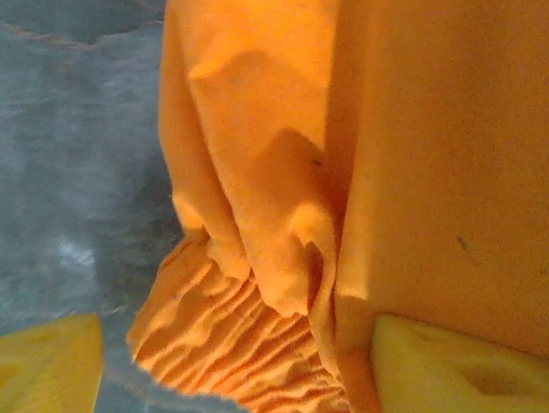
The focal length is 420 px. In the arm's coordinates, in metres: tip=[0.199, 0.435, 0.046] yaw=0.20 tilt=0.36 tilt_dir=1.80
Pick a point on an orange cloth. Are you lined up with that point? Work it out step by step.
Orange cloth: at (369, 78)
Going straight down, the gripper lands at: (238, 332)
Offset right in the image ≈ 0.026 m
Offset up in the image ≈ 0.056 m
Image right, in the arm's axes = (cos(yaw), sin(yaw)) = (cos(0.20), sin(0.20)) = (0.980, 0.199)
Image up, in the arm's axes = (-sin(yaw), cos(yaw)) = (-0.199, 0.980)
Move = offset right * image right + offset up * image up = 0.026 * (0.980, 0.199) + 0.056 * (-0.199, 0.980) = (0.014, 0.060) m
Goal = tip + move = (0.199, 0.435) + (0.014, 0.060) = (0.213, 0.495) m
Distance to move = sqrt(0.014^2 + 0.060^2) = 0.062 m
Lined up (within 0.02 m)? 0.062 >= 0.02, so no
